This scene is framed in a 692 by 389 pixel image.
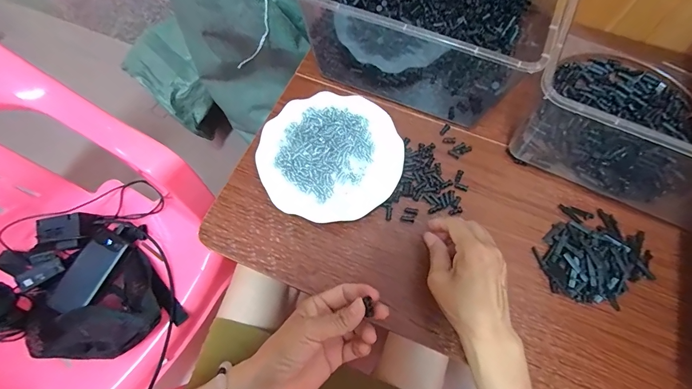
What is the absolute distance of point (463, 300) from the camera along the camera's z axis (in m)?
0.316

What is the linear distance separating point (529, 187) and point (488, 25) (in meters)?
0.237

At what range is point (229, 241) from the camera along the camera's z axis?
0.413 metres

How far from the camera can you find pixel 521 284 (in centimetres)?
39.0

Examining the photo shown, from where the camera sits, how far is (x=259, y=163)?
42.1cm

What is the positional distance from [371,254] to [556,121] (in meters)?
0.308

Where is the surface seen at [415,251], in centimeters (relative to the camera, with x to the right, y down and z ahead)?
(8.4, 6.9, 40.4)

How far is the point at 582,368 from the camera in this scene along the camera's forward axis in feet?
1.178

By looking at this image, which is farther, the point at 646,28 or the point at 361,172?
the point at 646,28

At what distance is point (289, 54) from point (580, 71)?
17.83 inches

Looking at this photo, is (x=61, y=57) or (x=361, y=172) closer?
(x=361, y=172)

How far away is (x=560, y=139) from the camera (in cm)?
44.5

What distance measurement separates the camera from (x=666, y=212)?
0.420m

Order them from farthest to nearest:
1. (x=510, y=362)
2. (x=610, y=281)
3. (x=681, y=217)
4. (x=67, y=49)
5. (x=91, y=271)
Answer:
(x=67, y=49), (x=91, y=271), (x=681, y=217), (x=610, y=281), (x=510, y=362)

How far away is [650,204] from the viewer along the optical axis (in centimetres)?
42.5

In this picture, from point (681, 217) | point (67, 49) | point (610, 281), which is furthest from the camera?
point (67, 49)

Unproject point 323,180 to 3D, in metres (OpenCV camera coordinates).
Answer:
(-0.029, -0.017, 0.432)

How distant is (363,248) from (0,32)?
1.364 meters

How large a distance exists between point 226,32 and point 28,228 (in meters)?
0.488

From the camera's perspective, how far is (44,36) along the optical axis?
1.076 metres

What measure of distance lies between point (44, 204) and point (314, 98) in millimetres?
553

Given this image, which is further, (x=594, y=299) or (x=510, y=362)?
(x=594, y=299)

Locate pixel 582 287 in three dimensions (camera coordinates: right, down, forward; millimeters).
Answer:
(269, 105, 381)
